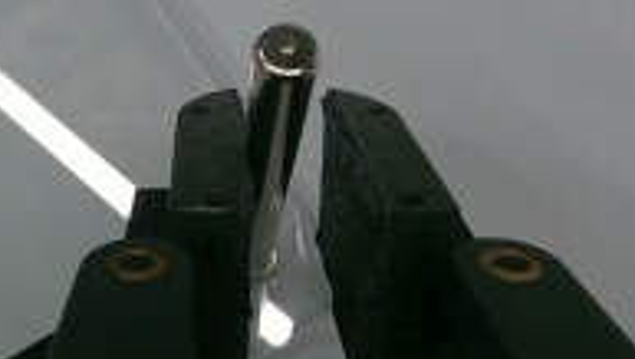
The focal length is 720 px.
sensor-to-pixel (205, 41) distance - 14.0 centimeters.
pixel (343, 47) or pixel (383, 222) in front - Pixel (383, 222).
depth gap pixel (403, 4) vs pixel (419, 284) - 7.1 centimeters.
lens-to-pixel (87, 357) distance - 5.6 centimeters.
pixel (518, 337) camera range - 6.3 centimeters.
pixel (343, 47) to pixel (403, 4) straight line - 1.7 centimeters.
spatial distance pixel (87, 357) to pixel (205, 41) - 9.4 centimeters.
